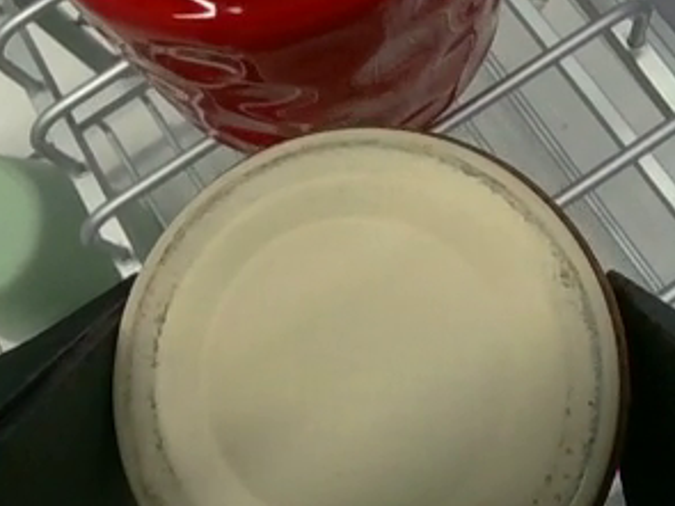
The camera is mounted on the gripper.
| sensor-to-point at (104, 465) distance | 0.110 m. |
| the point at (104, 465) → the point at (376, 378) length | 0.034 m. |
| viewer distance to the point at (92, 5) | 0.134 m. |
